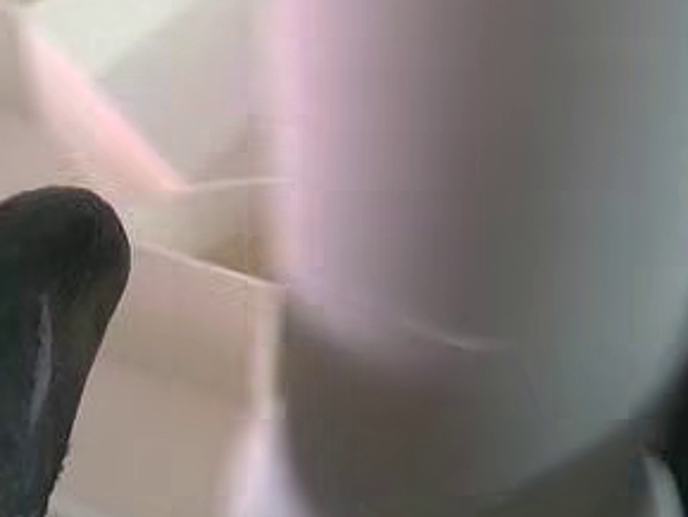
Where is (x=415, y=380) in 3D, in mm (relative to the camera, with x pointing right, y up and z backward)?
(5, -8, -68)

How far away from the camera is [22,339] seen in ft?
0.244

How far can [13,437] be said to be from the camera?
0.235 feet

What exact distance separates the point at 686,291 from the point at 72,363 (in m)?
0.050

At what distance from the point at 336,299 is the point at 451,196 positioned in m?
0.013

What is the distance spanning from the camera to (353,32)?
0.177 feet

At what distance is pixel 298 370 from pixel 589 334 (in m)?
0.022

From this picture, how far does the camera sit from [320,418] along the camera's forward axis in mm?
76

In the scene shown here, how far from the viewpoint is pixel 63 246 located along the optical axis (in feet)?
0.278

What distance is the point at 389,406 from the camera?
70 mm

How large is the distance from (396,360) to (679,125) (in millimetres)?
24

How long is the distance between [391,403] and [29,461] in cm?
2.8

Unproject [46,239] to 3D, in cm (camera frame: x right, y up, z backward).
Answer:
(-2.6, 0.2, -8.4)

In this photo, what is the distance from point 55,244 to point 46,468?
0.019 m

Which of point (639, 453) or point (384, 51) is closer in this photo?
point (384, 51)

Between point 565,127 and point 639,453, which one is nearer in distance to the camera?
point 565,127

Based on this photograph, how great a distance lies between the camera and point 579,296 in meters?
0.062

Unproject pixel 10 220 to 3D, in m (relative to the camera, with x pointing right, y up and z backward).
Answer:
(-0.029, 0.003, -0.084)

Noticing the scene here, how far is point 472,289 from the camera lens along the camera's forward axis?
61 mm

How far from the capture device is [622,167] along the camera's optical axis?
5.8cm
